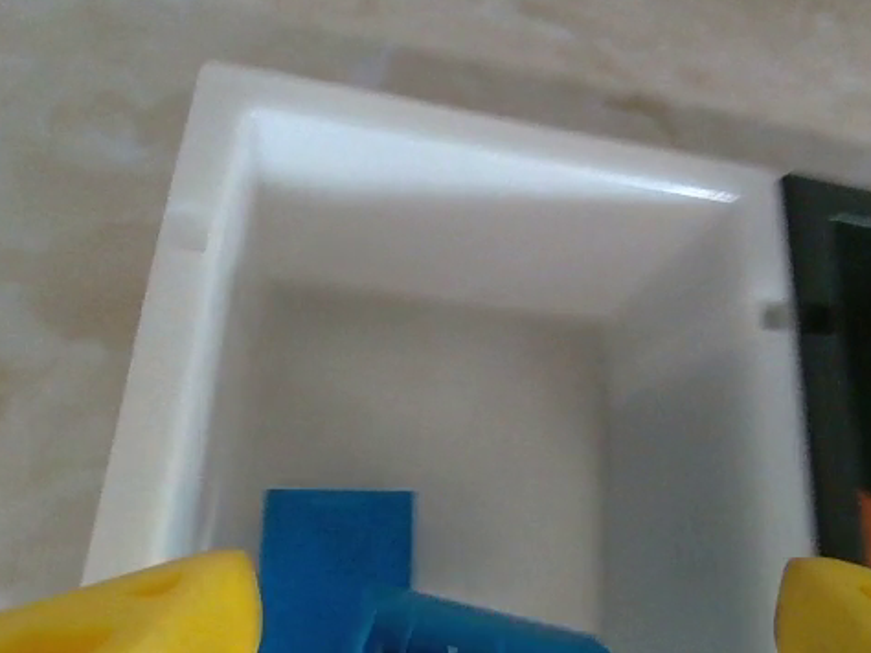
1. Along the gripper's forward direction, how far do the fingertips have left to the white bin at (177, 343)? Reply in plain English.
The forward offset of the white bin at (177, 343) from the gripper's fingertips along the gripper's axis is 3.3 centimeters.
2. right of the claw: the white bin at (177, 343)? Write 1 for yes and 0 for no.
0
